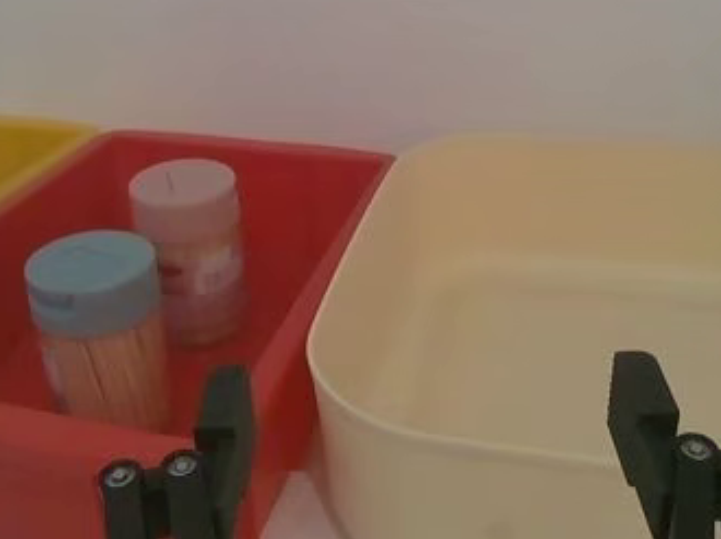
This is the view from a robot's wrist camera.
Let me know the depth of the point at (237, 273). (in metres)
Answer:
~0.423 m
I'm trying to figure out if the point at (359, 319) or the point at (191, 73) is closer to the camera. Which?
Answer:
the point at (359, 319)
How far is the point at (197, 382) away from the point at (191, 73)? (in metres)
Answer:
~0.229 m
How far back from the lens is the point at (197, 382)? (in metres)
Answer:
~0.407 m
